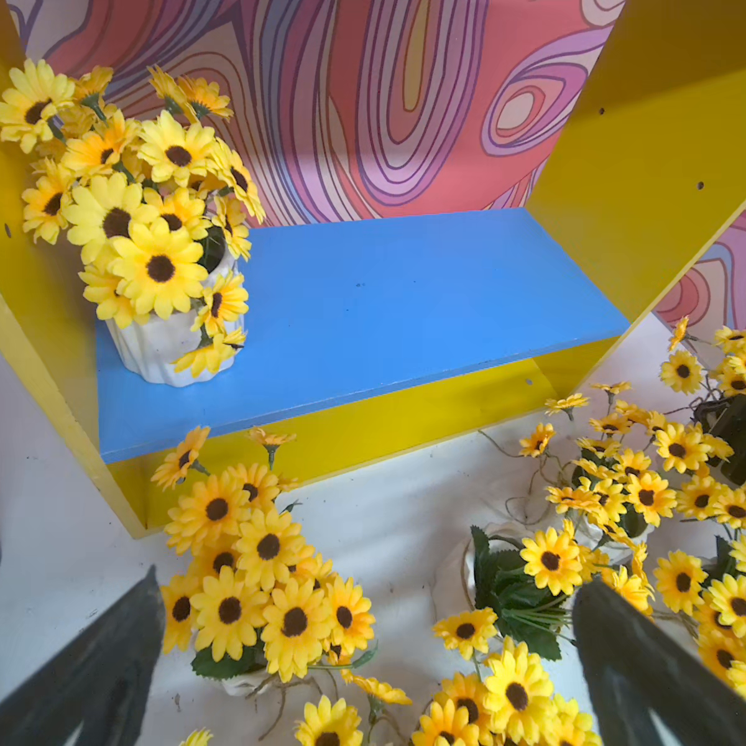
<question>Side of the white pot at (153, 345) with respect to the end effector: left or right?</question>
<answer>Left</answer>
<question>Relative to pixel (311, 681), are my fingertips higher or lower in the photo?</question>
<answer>Higher</answer>
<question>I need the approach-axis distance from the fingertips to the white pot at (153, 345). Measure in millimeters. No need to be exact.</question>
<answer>175 millimeters</answer>
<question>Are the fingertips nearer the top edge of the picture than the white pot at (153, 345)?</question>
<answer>No</answer>
